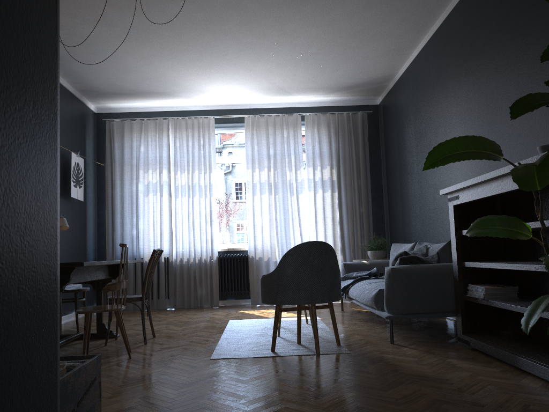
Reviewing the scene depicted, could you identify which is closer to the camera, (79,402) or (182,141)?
(79,402)

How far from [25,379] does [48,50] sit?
962mm

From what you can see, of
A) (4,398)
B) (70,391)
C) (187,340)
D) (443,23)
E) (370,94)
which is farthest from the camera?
(370,94)

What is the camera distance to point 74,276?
3621mm

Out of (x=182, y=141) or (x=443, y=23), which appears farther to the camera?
(x=182, y=141)

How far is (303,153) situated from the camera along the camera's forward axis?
7.42m

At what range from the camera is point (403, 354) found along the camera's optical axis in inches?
130

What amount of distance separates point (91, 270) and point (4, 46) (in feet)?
9.99

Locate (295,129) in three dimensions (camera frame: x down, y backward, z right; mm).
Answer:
(-1236, -6998, 304)

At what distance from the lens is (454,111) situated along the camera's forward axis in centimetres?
450

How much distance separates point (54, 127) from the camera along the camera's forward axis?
149cm

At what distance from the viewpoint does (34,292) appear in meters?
1.32

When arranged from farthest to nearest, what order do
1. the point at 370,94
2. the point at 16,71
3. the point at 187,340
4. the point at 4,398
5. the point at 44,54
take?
the point at 370,94
the point at 187,340
the point at 44,54
the point at 16,71
the point at 4,398

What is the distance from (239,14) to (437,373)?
355 cm

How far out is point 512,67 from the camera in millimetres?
3449

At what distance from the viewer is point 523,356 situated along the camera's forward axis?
2717 mm

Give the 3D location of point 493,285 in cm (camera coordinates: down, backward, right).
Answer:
(50, -336, 155)

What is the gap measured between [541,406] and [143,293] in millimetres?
3092

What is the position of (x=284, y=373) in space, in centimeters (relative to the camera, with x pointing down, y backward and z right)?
(97, -289, 6)

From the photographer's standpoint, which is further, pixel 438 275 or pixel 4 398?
pixel 438 275

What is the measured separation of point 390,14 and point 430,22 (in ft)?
1.63

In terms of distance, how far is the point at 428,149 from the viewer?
524 cm

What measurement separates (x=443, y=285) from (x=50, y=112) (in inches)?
121
